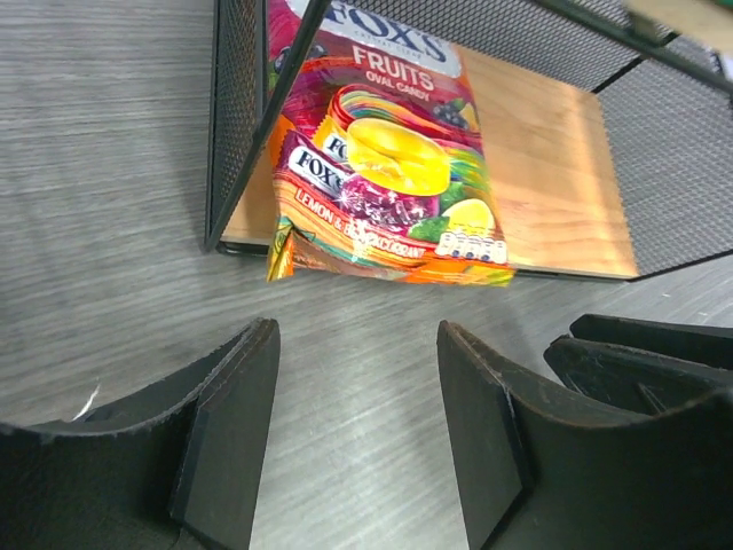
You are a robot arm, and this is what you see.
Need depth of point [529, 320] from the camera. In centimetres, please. The camera is 27.9 centimetres from point [529, 320].
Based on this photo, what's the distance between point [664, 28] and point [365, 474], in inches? About 7.6 inches.
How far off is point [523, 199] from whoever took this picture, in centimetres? Roughly 28.3 centimetres.
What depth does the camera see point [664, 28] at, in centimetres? About 9.1 centimetres.
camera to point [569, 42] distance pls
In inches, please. I'd say 13.1 inches.
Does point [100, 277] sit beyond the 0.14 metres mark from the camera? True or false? True
